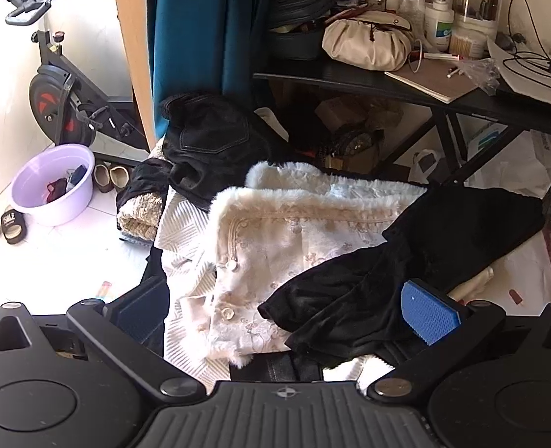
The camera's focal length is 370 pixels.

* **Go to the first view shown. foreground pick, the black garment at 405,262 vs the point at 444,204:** black garment at 405,262
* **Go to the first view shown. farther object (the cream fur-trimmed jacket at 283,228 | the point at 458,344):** cream fur-trimmed jacket at 283,228
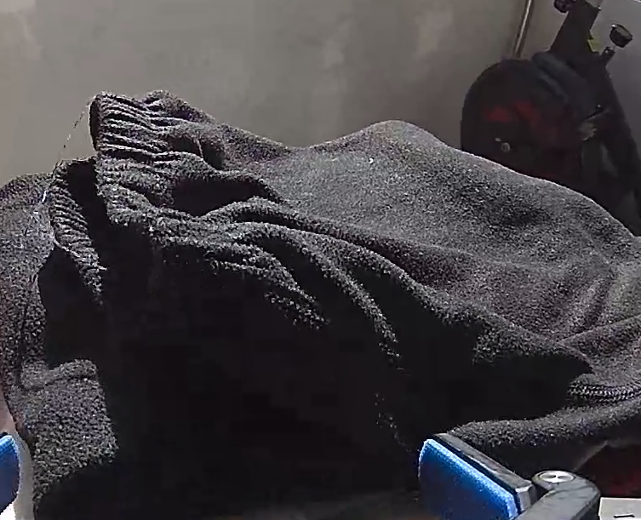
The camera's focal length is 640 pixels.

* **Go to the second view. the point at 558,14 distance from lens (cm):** 168
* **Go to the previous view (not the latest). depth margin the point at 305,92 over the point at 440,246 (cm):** 55
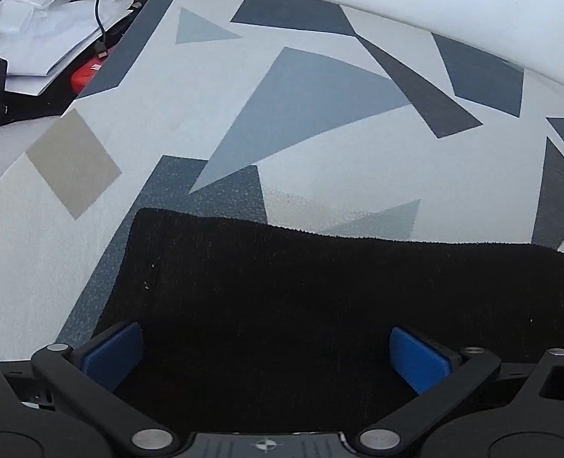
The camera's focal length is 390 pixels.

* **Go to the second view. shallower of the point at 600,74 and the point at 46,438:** point at 46,438
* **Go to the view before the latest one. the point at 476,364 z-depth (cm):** 18
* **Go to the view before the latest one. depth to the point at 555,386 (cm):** 19
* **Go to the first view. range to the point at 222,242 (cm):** 59
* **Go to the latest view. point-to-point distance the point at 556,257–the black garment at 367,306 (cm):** 11
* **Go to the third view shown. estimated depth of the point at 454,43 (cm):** 33
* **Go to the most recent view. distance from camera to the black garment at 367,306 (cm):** 15
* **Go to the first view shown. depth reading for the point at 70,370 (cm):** 6
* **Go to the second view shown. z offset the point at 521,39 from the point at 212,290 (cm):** 169
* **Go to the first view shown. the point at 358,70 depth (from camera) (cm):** 78
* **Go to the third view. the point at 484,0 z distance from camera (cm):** 31
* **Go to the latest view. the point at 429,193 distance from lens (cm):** 21
